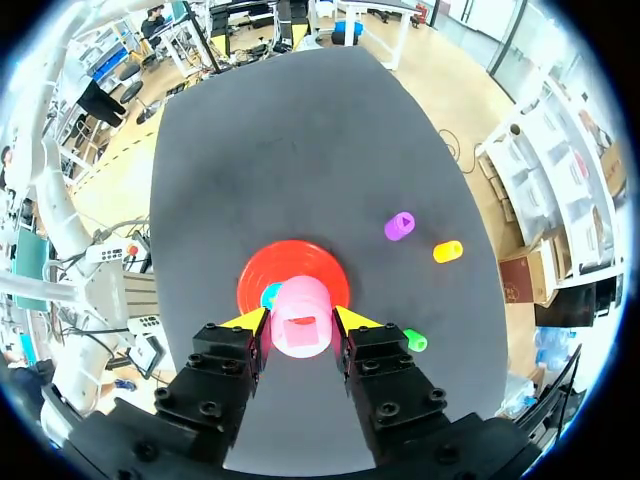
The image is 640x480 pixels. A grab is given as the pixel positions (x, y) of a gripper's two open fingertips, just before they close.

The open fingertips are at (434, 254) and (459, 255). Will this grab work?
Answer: Yes

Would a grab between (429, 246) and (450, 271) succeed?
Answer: No

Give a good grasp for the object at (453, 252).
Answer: [[442, 238], [448, 267]]

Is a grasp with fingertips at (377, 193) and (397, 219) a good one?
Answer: No

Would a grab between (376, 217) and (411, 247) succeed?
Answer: Yes

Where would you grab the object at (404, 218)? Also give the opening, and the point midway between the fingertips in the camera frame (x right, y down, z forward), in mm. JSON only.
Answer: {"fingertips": [[387, 214], [407, 241]], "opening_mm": 53, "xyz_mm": [142, -9, 316]}

